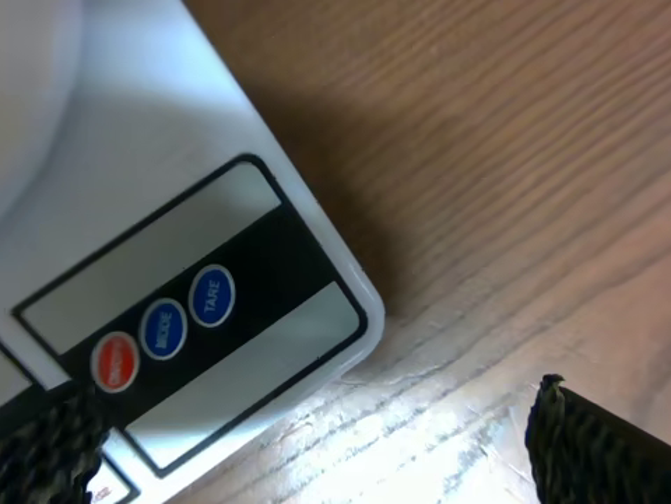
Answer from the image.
How far ahead of the fingertips, along the gripper's axis, is the red button? Answer: The red button: 16 mm.
Does the white scale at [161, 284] appear on the left or right relative to the tool tip? Answer: I'd say left.
How far off is the white scale from whoever took this picture? Answer: It's about 108 mm away.
Give the two-axis move, ignoring depth, that centers the gripper on the red button. Answer: Move 49 mm to the left and 2 mm up to align with the red button.
